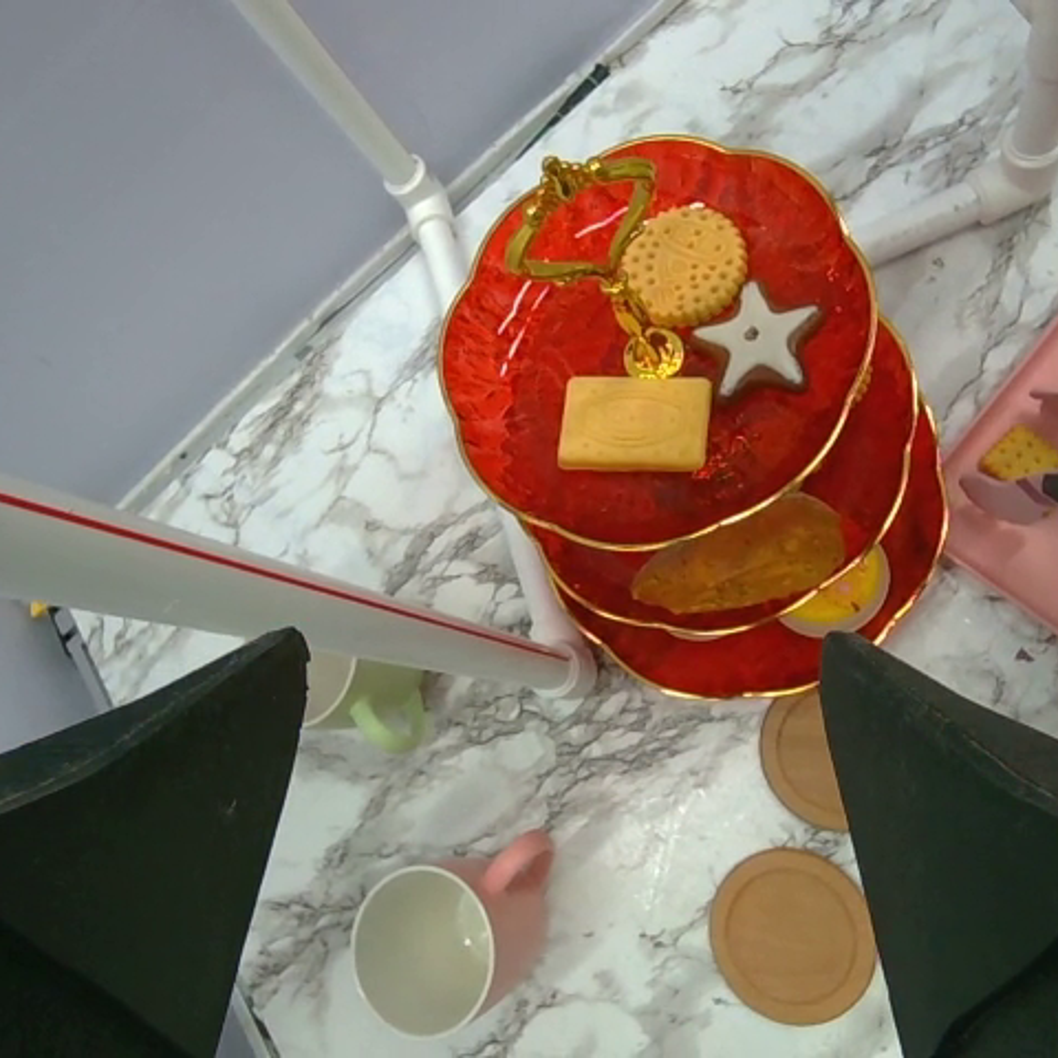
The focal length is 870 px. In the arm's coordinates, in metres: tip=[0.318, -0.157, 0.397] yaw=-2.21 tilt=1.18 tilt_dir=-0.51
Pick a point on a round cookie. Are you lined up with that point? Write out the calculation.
Round cookie: at (688, 263)
Spot straight below the gripper: (787, 748)
Offset right in the picture ≈ -0.002 m
Offset up in the picture ≈ 0.167 m
Picture right, in the arm's axes = (cos(yaw), sin(yaw)) = (cos(-2.21), sin(-2.21)) = (-0.597, -0.803)
Picture up, in the arm's axes = (-sin(yaw), cos(yaw)) = (0.803, -0.597)
Move = offset right * picture right + offset up * picture up = -0.002 * (-0.597, -0.803) + 0.167 * (0.803, -0.597) = (0.135, -0.098) m
New position = tip + move = (0.318, -0.157) + (0.135, -0.098) = (0.453, -0.255) m
Length of the move = sqrt(0.135^2 + (-0.098)^2) = 0.167 m
Lined up (within 0.02 m)? 0.167 >= 0.02, so no
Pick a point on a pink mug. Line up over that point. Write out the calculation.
Pink mug: at (448, 935)
Spot straight below the gripper: (787, 748)
Offset right in the picture ≈ -0.206 m
Offset up in the picture ≈ -0.107 m
Picture right, in the arm's axes = (cos(yaw), sin(yaw)) = (cos(-2.21), sin(-2.21)) = (-0.597, -0.803)
Picture up, in the arm's axes = (-sin(yaw), cos(yaw)) = (0.803, -0.597)
Move = offset right * picture right + offset up * picture up = -0.206 * (-0.597, -0.803) + (-0.107) * (0.803, -0.597) = (0.037, 0.229) m
New position = tip + move = (0.318, -0.157) + (0.037, 0.229) = (0.355, 0.072) m
Length of the move = sqrt(0.037^2 + 0.229^2) = 0.232 m
Lined up before moving (within 0.02 m)? 0.232 >= 0.02, so no
